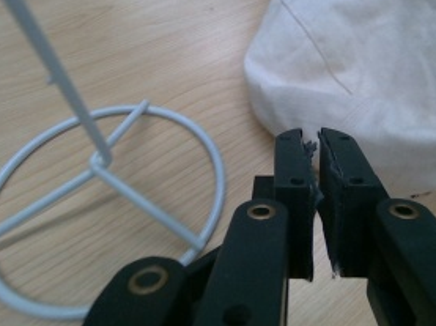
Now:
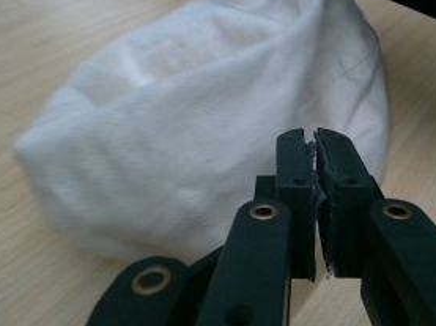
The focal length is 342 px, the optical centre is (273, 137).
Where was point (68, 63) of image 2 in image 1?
[263, 7]
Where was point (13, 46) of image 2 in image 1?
out of view
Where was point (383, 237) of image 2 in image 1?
on the gripper
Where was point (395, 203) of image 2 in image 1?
on the gripper
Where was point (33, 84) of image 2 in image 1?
[243, 19]
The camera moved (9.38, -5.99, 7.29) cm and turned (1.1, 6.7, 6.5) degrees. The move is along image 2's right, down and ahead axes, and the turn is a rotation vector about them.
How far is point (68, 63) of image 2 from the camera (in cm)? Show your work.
Same point in image 1: (263, 7)
Lens distortion: small
Without the rotation = (263, 7) rotated by (-1.1, -6.7, -6.5) degrees = (208, 17)
Disparity in x = 208 - 68 = 140 px
Pixels from centre = 208 - 273 = -65 px
Depth = (focal length * move right - pixels from centre * move ahead) / disparity = (342 * 9.38 - (-65) * 7.29) / 140 = (3207.96 - (-473.85)) / 140 = 3681.81 / 140 = 26.3 cm
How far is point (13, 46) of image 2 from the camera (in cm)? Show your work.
Same point in image 1: out of view, so can't triangulate
Depth by eye ~ 26.7 cm
